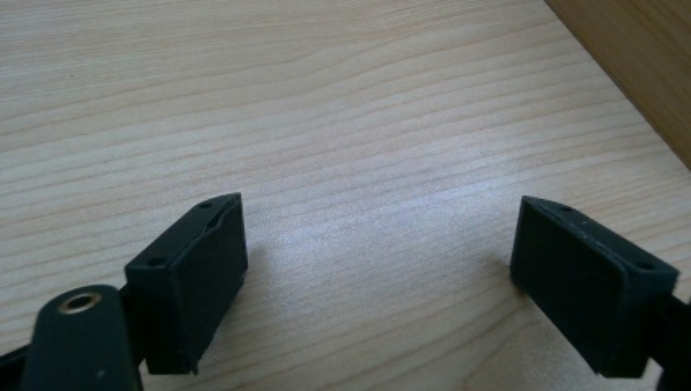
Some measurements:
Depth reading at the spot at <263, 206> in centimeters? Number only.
11.1
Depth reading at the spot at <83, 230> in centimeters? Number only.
10.7
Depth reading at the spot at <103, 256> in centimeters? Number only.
10.3
